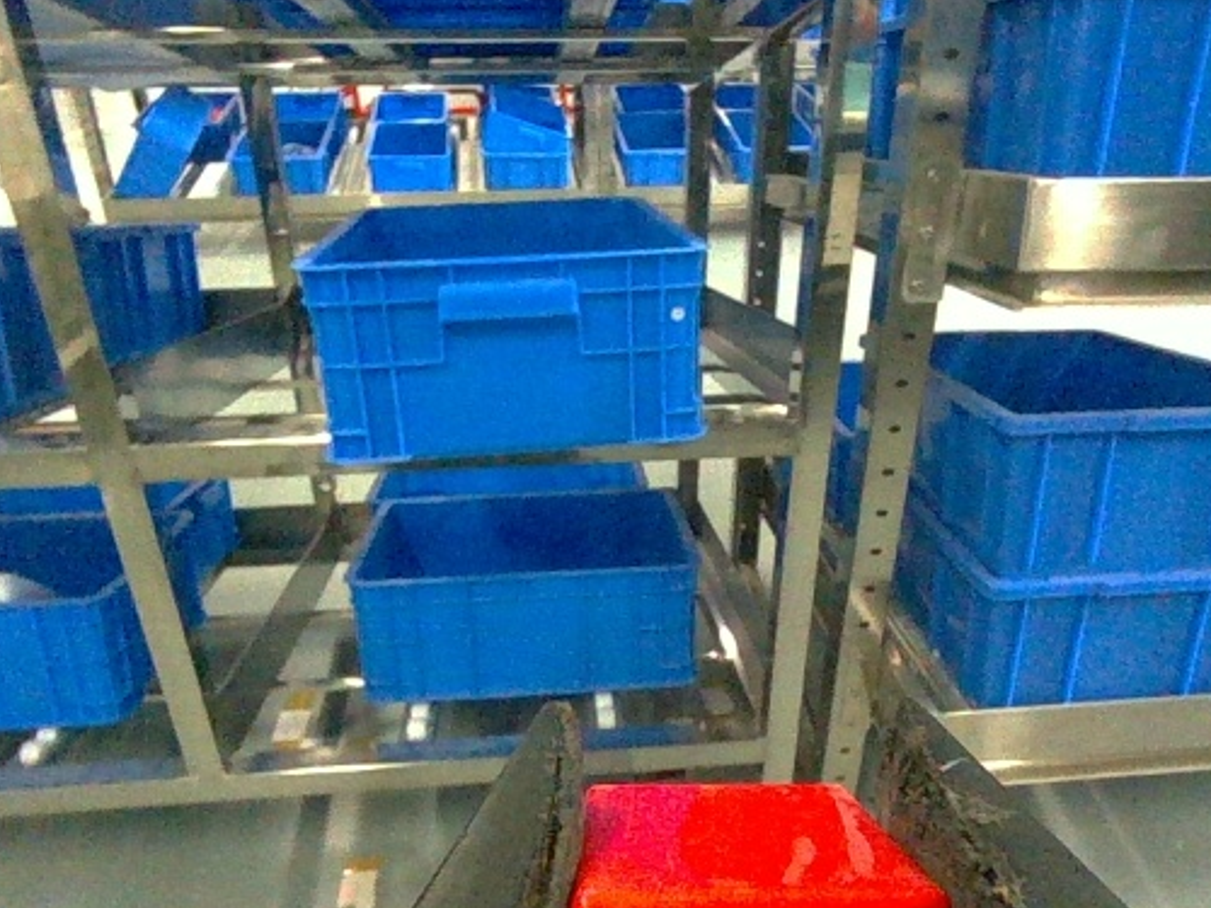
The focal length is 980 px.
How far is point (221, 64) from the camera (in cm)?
117.4
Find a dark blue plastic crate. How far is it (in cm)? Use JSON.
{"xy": [534, 592], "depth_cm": 115.9}
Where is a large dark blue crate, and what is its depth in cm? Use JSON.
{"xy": [478, 325], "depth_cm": 75.8}
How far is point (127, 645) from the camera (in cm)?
117.6
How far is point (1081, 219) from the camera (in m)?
0.769
